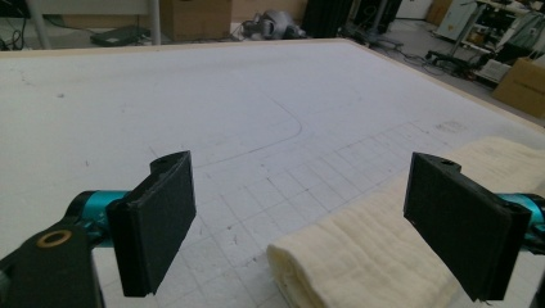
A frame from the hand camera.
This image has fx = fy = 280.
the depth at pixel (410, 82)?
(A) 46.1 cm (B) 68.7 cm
A
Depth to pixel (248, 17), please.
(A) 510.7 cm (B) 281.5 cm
B
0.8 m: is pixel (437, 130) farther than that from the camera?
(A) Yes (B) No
B
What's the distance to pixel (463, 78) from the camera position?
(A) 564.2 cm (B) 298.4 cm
B
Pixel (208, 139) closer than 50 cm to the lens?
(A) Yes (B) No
A
